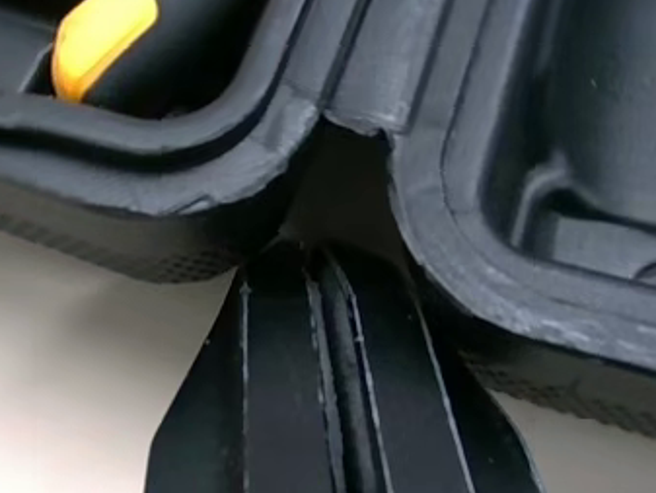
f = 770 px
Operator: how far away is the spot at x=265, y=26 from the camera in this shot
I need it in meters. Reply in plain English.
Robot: The distance from the camera to the spot at x=265, y=26 is 0.08 meters.
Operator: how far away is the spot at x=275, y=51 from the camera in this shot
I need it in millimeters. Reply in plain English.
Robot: In camera coordinates, the spot at x=275, y=51 has a depth of 74 millimeters.
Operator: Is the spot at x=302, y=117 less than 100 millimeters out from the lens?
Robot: Yes.
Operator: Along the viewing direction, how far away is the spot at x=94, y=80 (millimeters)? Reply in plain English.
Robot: Looking through the camera, the spot at x=94, y=80 is about 82 millimeters away.
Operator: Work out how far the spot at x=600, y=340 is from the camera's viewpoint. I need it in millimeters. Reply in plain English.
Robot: From where the picture was taken, the spot at x=600, y=340 is about 64 millimeters away.
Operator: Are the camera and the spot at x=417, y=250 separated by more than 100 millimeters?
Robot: No.
